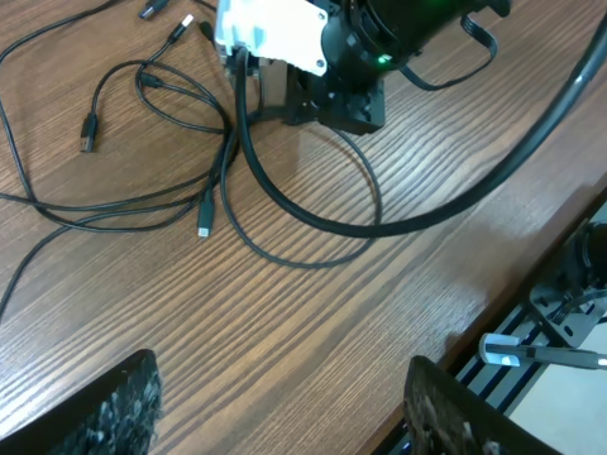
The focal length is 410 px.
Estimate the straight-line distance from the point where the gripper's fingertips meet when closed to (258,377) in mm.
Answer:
257

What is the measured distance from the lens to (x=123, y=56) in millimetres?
367

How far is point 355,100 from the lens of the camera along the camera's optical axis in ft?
0.98

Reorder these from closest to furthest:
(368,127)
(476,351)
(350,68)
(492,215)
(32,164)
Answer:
(350,68)
(368,127)
(32,164)
(476,351)
(492,215)

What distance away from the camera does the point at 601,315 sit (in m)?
0.40

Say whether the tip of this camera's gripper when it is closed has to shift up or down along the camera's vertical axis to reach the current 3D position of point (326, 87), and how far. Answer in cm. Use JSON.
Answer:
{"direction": "up", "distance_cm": 13.2}

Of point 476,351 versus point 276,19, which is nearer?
point 276,19

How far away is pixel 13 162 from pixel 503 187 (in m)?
0.46

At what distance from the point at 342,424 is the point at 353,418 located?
0.01m

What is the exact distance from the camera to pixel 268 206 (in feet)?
1.21

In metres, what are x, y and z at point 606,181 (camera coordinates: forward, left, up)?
(0.473, -0.343, 0.052)

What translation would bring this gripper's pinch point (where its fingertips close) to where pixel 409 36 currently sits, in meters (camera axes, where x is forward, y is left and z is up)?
(0.148, -0.067, 0.147)

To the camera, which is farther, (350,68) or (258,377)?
(258,377)

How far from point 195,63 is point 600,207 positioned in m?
0.43

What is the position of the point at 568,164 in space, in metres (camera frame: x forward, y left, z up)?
(0.465, -0.295, 0.070)

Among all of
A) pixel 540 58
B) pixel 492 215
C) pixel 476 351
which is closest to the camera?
pixel 476 351

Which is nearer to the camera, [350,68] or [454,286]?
[350,68]

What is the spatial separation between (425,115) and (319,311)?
23.4 centimetres

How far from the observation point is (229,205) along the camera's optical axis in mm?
360

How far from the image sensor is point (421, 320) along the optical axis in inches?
15.00

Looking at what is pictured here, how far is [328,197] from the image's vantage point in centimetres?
38.5

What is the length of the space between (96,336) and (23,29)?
0.910ft

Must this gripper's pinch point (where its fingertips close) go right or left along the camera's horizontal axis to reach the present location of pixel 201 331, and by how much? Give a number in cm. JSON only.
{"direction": "left", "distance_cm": 7.9}

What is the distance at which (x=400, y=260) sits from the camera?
388mm

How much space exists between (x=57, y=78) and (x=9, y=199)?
0.11 meters

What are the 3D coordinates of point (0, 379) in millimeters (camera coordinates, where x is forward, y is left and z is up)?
(289, 222, -112)

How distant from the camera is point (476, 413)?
67 millimetres
